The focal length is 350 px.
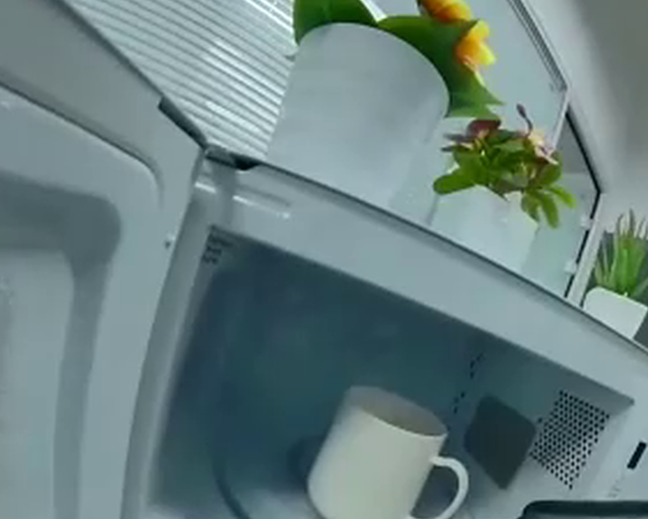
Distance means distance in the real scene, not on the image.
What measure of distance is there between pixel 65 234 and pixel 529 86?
1.743 m

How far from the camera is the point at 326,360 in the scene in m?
0.404

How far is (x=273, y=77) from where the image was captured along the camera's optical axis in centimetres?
80.1

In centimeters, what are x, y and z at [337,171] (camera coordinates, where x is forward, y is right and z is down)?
(19.9, 0.7, -4.9)

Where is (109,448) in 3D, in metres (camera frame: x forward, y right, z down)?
(0.120, -0.093, 0.073)

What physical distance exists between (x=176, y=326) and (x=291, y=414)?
275 millimetres

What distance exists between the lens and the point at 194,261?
0.155 m

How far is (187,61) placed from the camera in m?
0.699

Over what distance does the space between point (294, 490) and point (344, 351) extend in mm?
188

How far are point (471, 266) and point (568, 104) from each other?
78.98 inches

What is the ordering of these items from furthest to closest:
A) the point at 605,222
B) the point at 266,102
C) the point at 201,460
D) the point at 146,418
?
the point at 605,222 → the point at 266,102 → the point at 201,460 → the point at 146,418

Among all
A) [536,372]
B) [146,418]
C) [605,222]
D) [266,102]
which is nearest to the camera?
[146,418]

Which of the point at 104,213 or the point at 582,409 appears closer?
the point at 104,213

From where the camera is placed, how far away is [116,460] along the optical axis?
0.414 ft

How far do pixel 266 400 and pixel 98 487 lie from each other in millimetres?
281

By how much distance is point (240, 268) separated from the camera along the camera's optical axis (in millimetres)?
353

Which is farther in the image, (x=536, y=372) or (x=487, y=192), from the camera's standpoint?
(x=536, y=372)

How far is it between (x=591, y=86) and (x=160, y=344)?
2403 mm

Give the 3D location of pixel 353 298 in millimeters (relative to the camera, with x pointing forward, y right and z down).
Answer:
(416, 36, 46)

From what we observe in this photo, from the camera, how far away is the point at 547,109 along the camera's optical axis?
1.458m

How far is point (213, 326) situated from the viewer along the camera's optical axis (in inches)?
13.27

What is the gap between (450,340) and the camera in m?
0.405

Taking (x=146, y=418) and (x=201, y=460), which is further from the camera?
(x=201, y=460)
